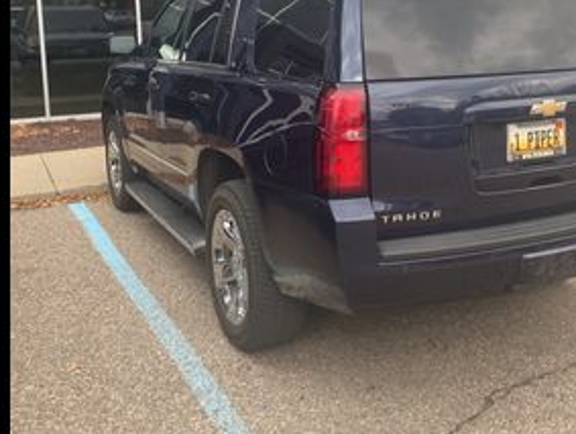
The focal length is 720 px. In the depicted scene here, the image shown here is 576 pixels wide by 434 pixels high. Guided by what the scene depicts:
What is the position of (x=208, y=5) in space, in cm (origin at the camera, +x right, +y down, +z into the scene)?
(-50, -130, 438)

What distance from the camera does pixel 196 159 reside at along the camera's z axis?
4.11 meters

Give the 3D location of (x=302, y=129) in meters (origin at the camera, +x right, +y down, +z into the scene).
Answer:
(0.05, -0.35, 2.87)

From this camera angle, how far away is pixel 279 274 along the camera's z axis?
3.23 meters

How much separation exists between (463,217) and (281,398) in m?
1.14

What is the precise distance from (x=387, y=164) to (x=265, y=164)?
66cm

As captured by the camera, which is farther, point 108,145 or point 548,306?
point 108,145

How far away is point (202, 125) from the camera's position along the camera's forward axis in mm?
3932

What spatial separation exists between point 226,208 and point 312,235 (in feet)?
2.84

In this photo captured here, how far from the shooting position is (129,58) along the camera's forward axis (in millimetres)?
5804

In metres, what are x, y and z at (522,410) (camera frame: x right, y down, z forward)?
(0.97, 0.80, 3.03)

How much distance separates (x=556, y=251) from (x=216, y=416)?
5.13ft

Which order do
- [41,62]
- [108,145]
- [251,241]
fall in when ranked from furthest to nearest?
[41,62]
[108,145]
[251,241]

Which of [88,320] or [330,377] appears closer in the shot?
[330,377]

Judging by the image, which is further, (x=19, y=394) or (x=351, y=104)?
(x=19, y=394)

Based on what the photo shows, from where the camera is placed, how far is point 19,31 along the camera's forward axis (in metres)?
10.4

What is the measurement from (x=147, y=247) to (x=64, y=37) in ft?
20.7

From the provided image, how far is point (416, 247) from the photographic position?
9.11 feet

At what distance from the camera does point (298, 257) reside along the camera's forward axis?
3.04 meters

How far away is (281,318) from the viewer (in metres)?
3.52

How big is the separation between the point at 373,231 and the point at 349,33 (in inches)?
30.7

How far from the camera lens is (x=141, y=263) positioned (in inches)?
201

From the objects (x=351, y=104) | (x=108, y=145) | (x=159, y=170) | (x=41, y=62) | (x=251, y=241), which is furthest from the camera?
(x=41, y=62)
